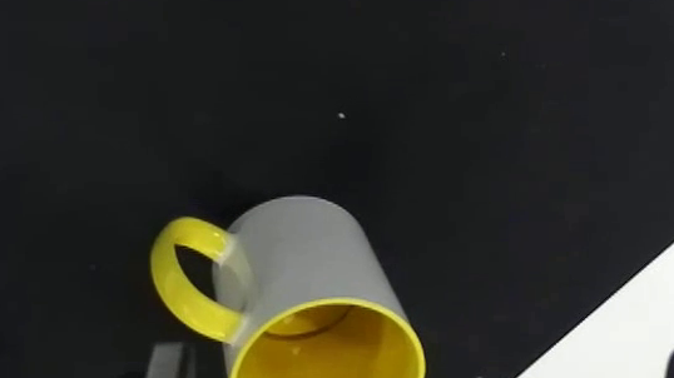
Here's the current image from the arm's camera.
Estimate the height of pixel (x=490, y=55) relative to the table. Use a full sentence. Pixel (x=490, y=55) is 0.0 inches above the table.
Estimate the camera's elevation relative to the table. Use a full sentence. The camera is 14.5 inches above the table.
